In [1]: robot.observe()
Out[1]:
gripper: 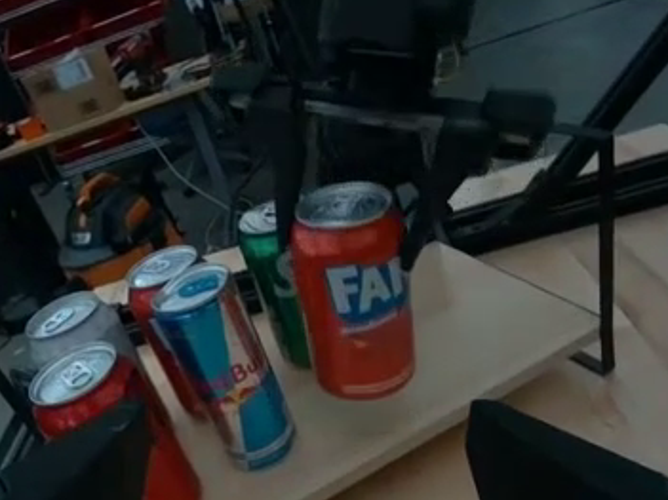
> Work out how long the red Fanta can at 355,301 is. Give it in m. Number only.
0.127
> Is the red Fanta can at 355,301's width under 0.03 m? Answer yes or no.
No.
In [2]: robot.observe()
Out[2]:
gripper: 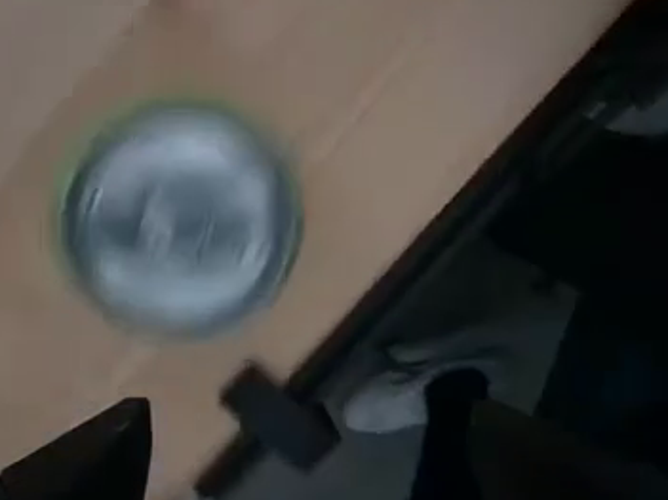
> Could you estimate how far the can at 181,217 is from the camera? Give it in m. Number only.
0.266
